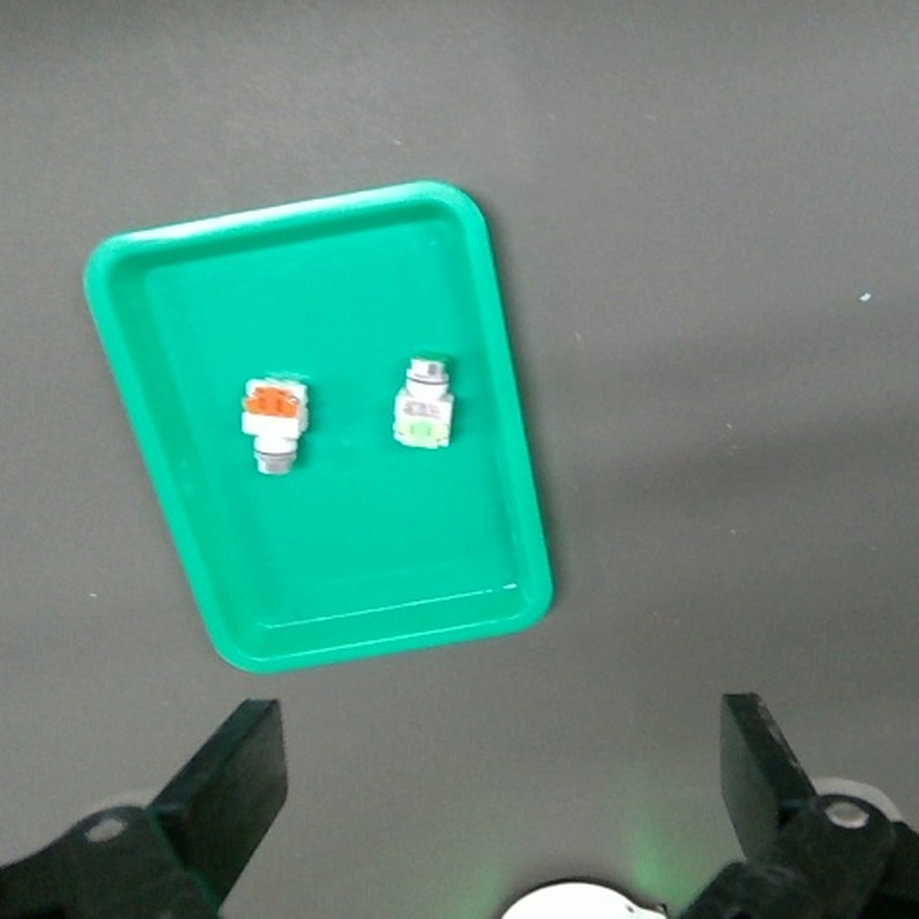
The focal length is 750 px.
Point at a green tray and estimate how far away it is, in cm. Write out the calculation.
Location: (385, 546)
Opposite edges: (277, 208), (359, 657)
Size in the image = sqrt((359 - 277)^2 + (657 - 208)^2) = 456 px
Real size ≈ 33.3 cm
Distance from the camera = focal length * real size / size in the image = 750 * 33.3 / 456 = 54.8 cm
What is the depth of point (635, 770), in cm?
66.3
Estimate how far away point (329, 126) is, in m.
0.48
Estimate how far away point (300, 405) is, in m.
0.52
